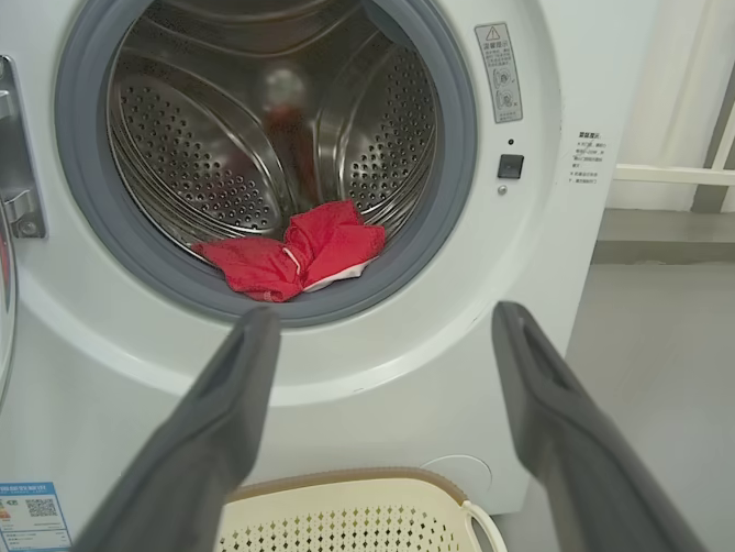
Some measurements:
Prompt: I need to know which is nearer the camera, point (89, 209) or point (379, 528).
Response: point (89, 209)

Prompt: Which has the larger distance to the camera, point (155, 135) or point (601, 53)?
Response: point (155, 135)

Prompt: Quick one: depth of point (243, 216)? A rough figure will do. Don't use digits.
Response: eight hundred fifty-six millimetres

